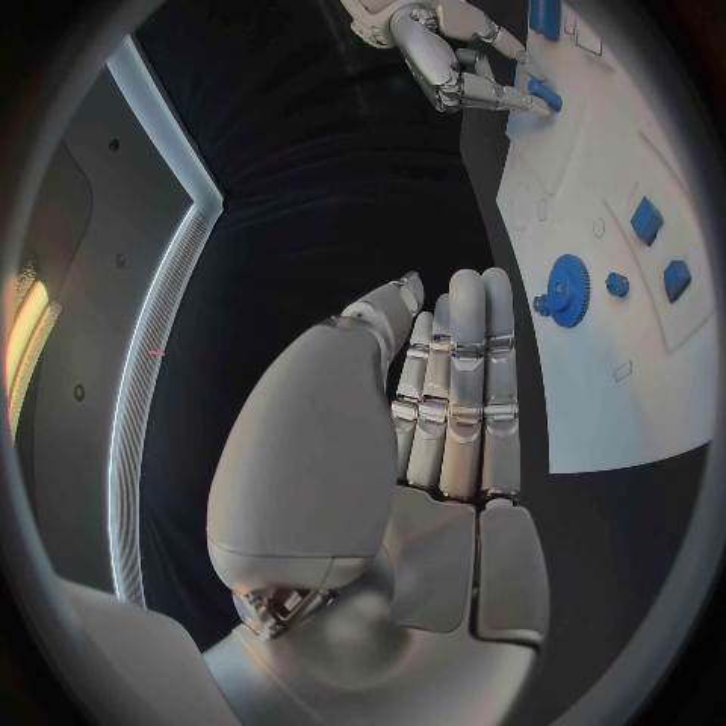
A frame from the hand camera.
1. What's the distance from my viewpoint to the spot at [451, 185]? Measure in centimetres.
The distance between the lens and the spot at [451, 185] is 76.2 centimetres.
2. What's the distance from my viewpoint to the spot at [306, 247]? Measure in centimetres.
The distance between the lens and the spot at [306, 247] is 89.1 centimetres.
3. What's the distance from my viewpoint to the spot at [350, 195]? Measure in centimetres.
The distance between the lens and the spot at [350, 195] is 88.7 centimetres.
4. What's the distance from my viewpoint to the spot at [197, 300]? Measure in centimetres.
The distance between the lens and the spot at [197, 300] is 105.2 centimetres.
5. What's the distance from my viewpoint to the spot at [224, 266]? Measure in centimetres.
The distance between the lens and the spot at [224, 266] is 104.6 centimetres.
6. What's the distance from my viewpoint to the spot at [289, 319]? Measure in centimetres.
The distance between the lens and the spot at [289, 319] is 82.5 centimetres.
